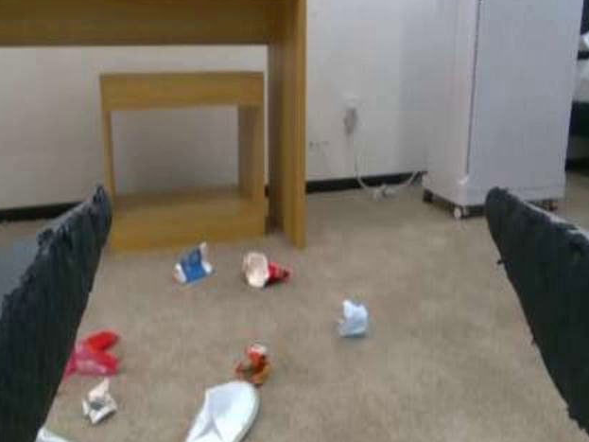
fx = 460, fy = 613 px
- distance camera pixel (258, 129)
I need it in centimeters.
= 172.0
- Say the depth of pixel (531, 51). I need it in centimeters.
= 192.5
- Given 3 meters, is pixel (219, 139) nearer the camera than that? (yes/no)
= Yes.
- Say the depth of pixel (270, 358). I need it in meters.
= 1.075
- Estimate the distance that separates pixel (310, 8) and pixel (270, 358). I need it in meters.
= 1.509
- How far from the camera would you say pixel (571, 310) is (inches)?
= 4.0
